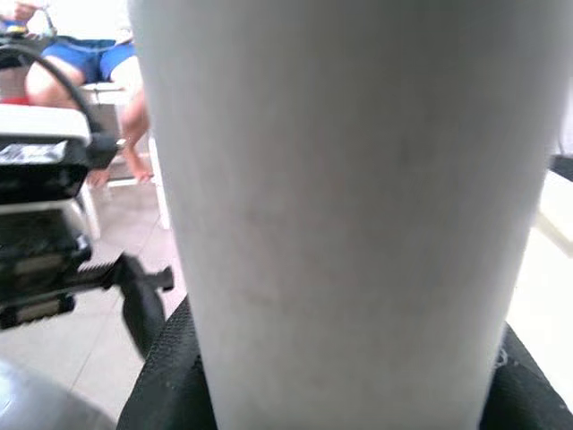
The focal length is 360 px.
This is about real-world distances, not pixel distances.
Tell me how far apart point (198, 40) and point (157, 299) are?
17.1 cm

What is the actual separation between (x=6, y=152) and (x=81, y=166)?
26 mm

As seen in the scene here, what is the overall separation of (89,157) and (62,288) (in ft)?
0.243

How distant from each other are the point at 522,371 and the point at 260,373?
0.045 metres

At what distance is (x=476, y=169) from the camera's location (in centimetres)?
4.2

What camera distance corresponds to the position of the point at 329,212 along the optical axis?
4.3 centimetres

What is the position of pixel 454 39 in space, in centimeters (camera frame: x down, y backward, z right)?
(-1.7, -3.6, 1.7)

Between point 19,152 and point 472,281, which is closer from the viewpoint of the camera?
point 472,281

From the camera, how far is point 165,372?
0.061 metres

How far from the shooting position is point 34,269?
165 millimetres

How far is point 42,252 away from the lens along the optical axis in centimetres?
16.2

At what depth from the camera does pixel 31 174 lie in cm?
14.2

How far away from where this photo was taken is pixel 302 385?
55 millimetres

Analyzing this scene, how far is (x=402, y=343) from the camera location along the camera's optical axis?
5.1cm

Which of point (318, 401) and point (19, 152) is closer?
point (318, 401)

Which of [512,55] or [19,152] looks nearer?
[512,55]

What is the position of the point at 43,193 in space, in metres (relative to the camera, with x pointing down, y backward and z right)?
(-0.008, -0.158, -0.107)

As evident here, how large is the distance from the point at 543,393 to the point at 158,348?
0.066 metres

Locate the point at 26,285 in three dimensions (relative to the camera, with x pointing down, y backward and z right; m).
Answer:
(0.035, -0.171, -0.124)

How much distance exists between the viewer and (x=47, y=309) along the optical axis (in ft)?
0.609
